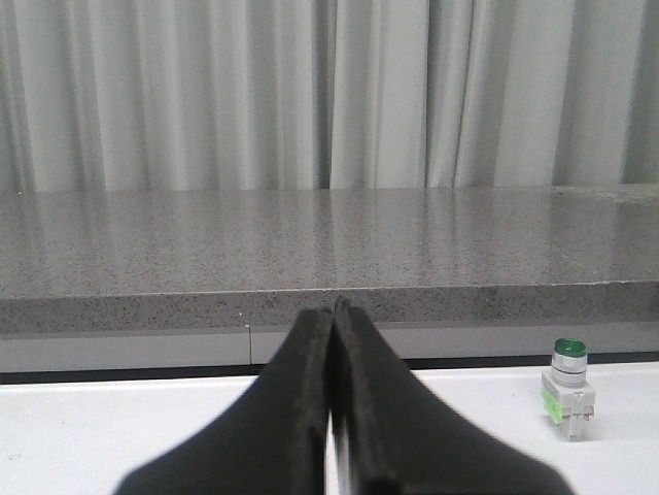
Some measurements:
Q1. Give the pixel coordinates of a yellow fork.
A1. yellow fork not visible

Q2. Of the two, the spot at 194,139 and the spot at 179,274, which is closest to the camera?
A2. the spot at 179,274

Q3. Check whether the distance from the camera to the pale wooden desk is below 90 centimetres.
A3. not in this picture

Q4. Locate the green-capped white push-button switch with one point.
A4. 568,388

